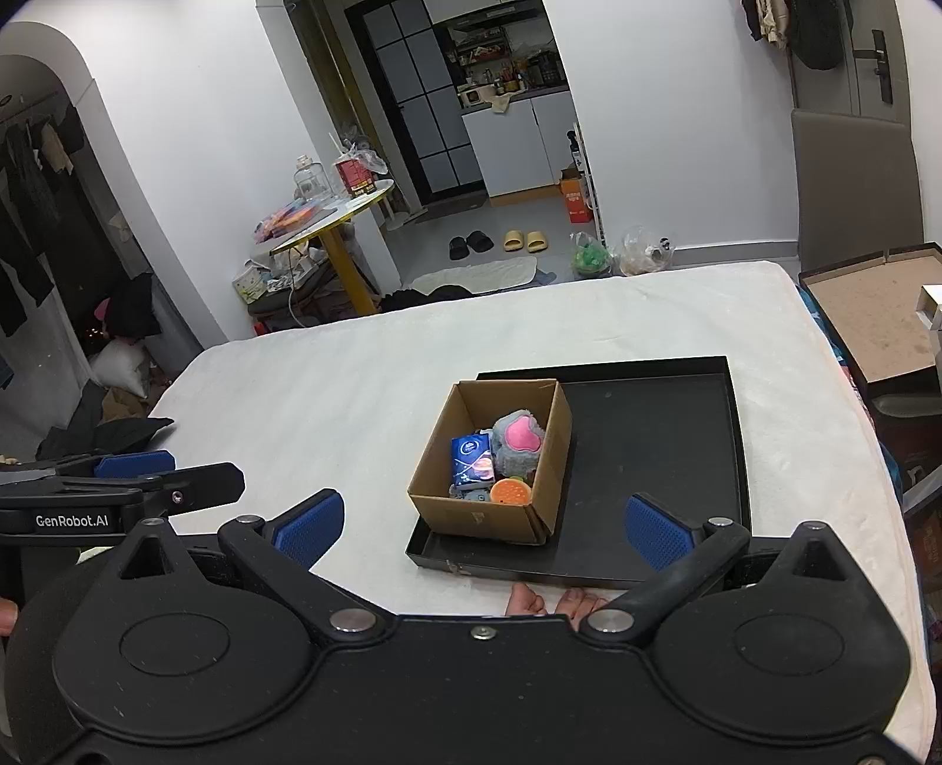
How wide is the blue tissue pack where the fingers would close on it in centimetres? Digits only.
4.8
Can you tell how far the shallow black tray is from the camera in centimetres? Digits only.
52.1
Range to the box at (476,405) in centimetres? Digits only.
57.8
